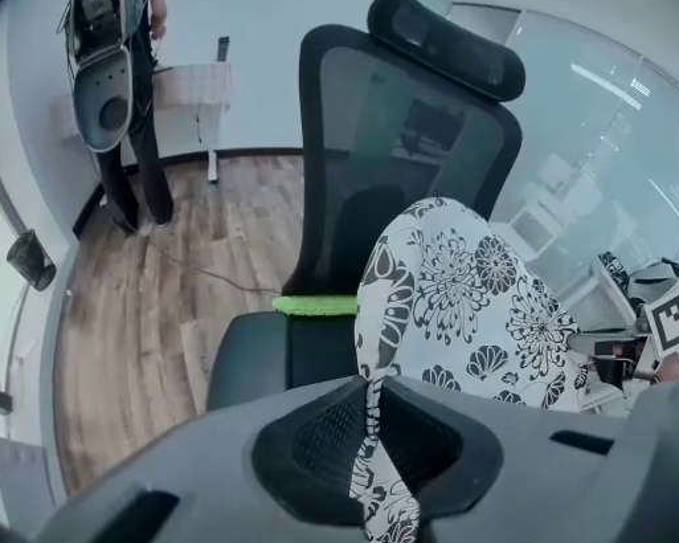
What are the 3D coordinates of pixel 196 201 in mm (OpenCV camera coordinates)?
(-1038, -501, 1279)

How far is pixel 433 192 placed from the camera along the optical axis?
0.365 meters

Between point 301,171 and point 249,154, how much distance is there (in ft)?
1.971

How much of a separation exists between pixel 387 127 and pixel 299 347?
44.3 cm

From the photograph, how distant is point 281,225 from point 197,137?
115.7 cm

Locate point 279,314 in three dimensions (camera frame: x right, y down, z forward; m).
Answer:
(-0.074, 0.053, 0.242)

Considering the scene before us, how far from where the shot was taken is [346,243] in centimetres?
38.1

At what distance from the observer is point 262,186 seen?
155.0 centimetres

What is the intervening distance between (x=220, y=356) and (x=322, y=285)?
0.851ft

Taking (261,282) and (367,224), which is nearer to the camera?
(367,224)

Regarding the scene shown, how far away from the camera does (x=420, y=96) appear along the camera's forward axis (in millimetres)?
277

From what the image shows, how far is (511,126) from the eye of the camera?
0.313 metres

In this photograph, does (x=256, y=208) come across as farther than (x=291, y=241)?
Yes

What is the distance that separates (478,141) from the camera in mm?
326

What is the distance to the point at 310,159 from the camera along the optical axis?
1.000 feet

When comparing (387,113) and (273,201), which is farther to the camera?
(273,201)

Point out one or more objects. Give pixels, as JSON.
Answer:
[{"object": "cushion", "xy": [463, 303]}, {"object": "backpack", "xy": [113, 62]}]

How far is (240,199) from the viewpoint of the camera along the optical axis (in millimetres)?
1384
